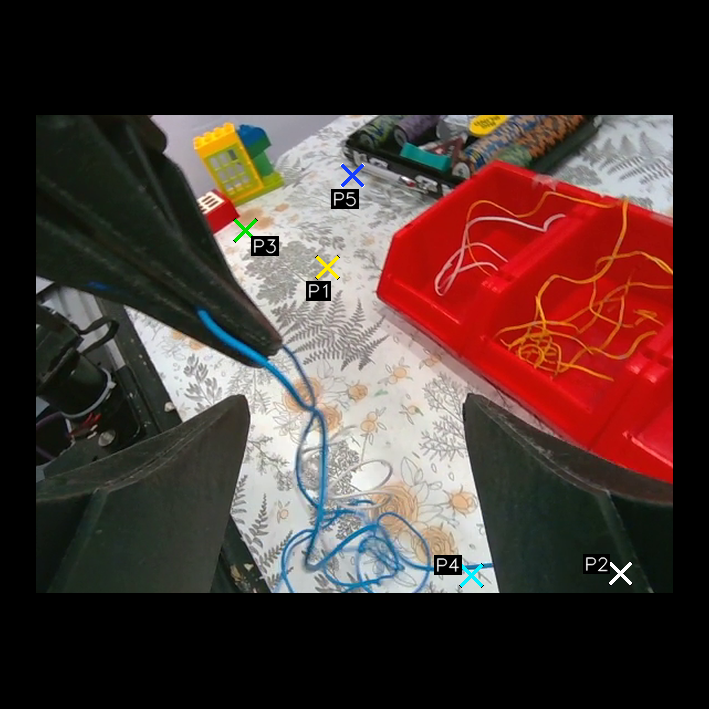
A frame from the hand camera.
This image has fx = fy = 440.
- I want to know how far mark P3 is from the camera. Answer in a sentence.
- As far as I can tell, mark P3 is 64.7cm from the camera.
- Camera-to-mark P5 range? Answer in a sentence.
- As far as I can tell, mark P5 is 65.5cm from the camera.
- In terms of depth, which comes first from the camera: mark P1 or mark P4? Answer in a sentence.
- Depth-wise, of mark P1 and mark P4, the nearer is mark P4.
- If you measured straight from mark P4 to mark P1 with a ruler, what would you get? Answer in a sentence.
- The 3D distance between mark P4 and mark P1 comes to 37.2cm.
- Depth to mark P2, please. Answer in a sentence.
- In this image, the depth of mark P2 is roughly 6.1cm.
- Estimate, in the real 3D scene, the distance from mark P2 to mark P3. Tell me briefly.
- Straight-line distance, mark P2 to mark P3: 65.5cm.
